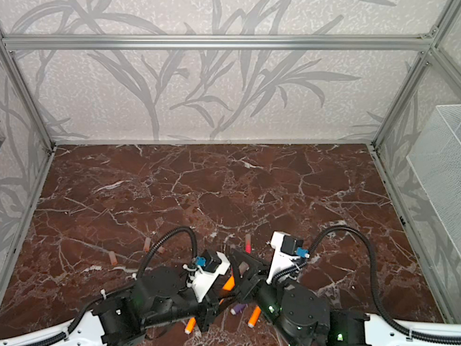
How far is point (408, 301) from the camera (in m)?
0.89
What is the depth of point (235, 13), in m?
0.93
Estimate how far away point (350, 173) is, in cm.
115.7
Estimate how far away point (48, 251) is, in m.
0.97
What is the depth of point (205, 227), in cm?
101.8
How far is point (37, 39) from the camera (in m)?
0.96
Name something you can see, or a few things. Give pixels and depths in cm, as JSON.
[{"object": "horizontal aluminium crossbar", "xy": [7, 41], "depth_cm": 95.4}]
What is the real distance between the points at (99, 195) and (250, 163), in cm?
51.1
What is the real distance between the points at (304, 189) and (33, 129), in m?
0.92
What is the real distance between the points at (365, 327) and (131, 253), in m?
0.62
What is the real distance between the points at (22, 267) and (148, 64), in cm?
68.0
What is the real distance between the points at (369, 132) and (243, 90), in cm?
50.7
